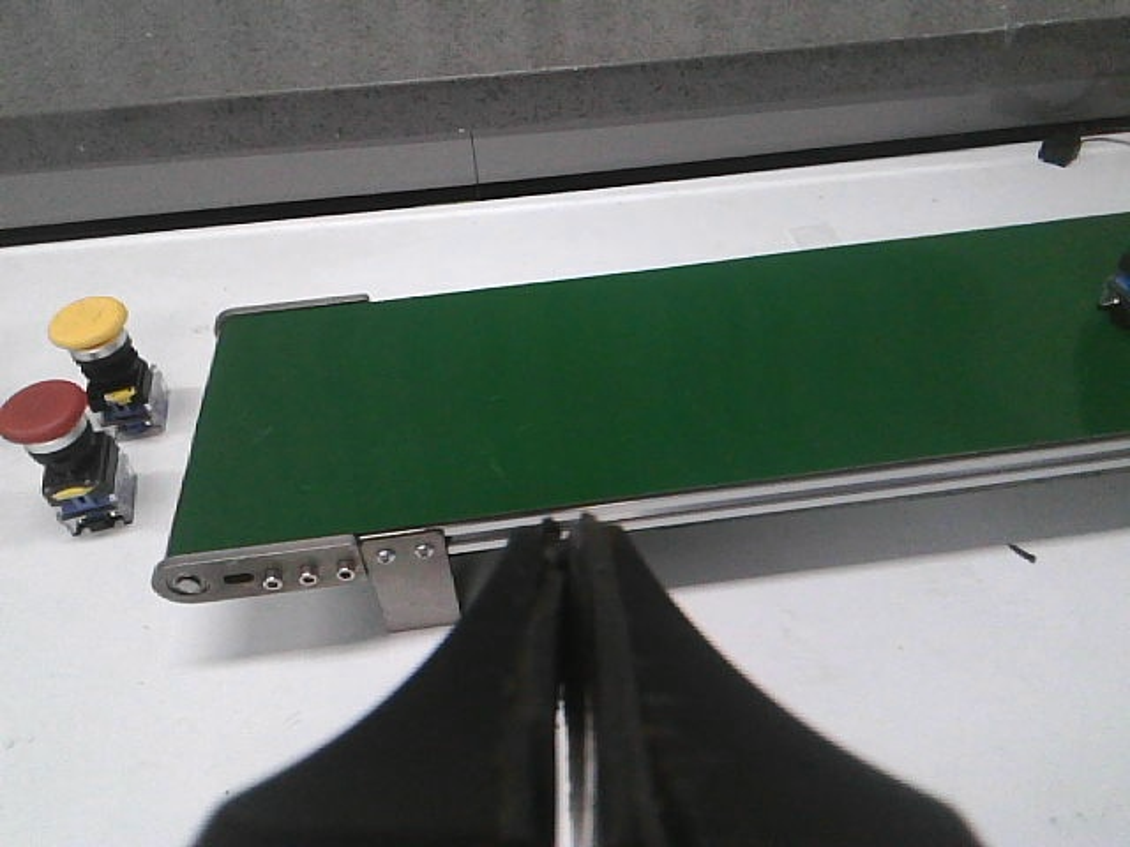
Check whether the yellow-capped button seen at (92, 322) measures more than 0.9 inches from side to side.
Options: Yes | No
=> Yes
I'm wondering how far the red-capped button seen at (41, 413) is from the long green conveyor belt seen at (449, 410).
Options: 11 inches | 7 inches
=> 7 inches
